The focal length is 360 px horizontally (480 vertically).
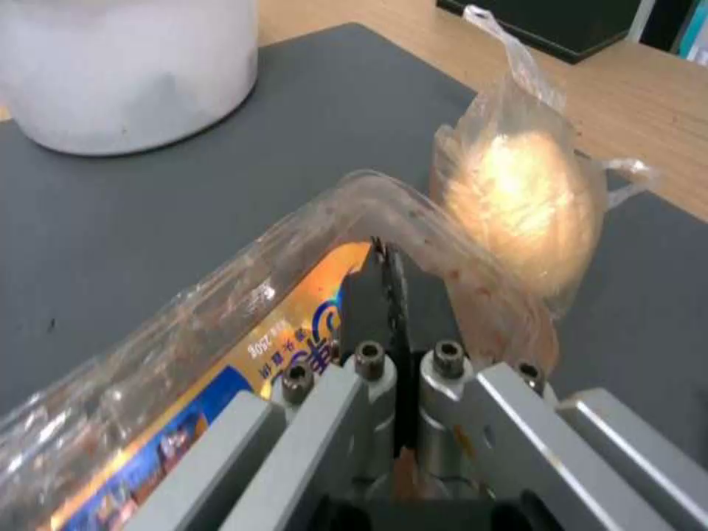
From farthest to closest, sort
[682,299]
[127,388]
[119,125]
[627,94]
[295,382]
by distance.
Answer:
1. [627,94]
2. [119,125]
3. [682,299]
4. [127,388]
5. [295,382]

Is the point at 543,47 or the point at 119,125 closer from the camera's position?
the point at 119,125

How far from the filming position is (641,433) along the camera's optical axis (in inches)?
2.69

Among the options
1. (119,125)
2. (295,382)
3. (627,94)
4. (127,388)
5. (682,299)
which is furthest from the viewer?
(627,94)

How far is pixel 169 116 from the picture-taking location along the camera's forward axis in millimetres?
251

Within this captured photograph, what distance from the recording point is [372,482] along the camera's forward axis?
95mm

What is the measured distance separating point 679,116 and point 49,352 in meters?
0.473

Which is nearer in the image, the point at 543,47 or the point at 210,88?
the point at 210,88

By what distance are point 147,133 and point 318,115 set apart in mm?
129

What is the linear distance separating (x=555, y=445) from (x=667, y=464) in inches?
0.74

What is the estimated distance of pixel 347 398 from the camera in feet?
0.250

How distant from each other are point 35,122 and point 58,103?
0.035 meters

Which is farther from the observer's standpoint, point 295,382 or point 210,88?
point 210,88

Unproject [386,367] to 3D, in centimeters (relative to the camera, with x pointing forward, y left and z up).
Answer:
(9.4, -0.8, -2.1)

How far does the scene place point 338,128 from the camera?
291 mm

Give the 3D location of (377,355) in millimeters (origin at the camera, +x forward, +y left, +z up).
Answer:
(92, -5, -18)

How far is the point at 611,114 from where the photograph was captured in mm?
313

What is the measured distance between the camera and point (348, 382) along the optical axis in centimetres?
8.0

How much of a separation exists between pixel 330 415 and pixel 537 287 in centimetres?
13.3

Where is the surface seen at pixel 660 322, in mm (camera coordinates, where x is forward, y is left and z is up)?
(181, -154, -23)

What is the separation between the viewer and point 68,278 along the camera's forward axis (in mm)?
200

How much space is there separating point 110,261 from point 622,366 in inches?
10.76

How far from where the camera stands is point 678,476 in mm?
61
